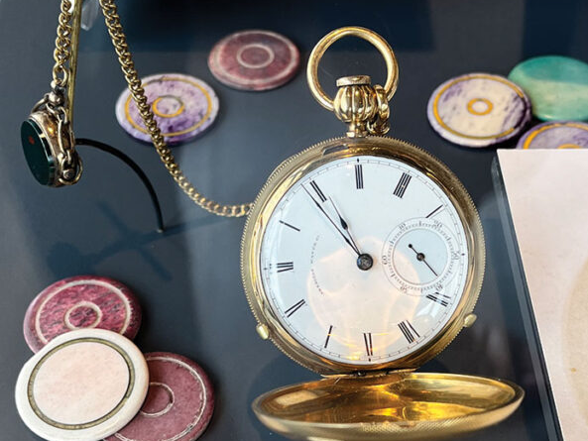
Measured from the camera, the gold pocket watch is 352 mm away.
The span of the red poker chip @ (x=80, y=309) along its longest direction is 32 mm.
In camera coordinates, the red poker chip @ (x=80, y=309) has a depth of 399 mm.
